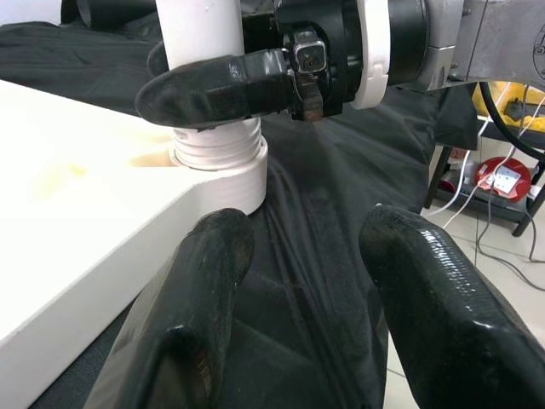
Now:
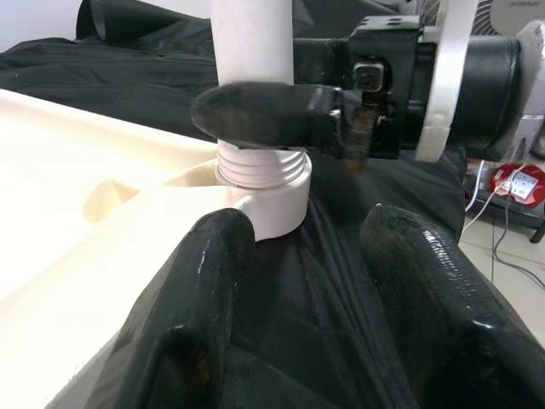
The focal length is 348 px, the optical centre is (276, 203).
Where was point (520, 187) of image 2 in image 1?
[503, 182]
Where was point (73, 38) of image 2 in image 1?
[58, 23]
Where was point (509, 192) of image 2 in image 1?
[492, 186]
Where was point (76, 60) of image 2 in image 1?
[59, 43]
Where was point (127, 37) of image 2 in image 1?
[111, 23]
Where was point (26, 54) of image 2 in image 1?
[8, 36]
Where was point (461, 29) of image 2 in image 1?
out of view
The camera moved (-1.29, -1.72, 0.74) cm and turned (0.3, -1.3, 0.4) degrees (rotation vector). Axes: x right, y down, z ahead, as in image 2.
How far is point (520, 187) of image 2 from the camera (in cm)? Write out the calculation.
In image 1: (503, 182)
Lens distortion: small
With the camera's turn undone = (503, 182) rotated by (-0.3, 1.3, -0.4) degrees = (514, 182)
Shift in x = 514 - 520 = -6 px, too small to triangulate
Depth ≈ 99.8 cm
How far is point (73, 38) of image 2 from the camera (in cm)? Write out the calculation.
In image 1: (58, 23)
Lens distortion: small
With the camera's turn undone = (58, 23) rotated by (-0.3, 1.3, -0.4) degrees = (68, 29)
Shift in y = 29 - 38 = -9 px, too small to triangulate
Depth ≈ 52.7 cm
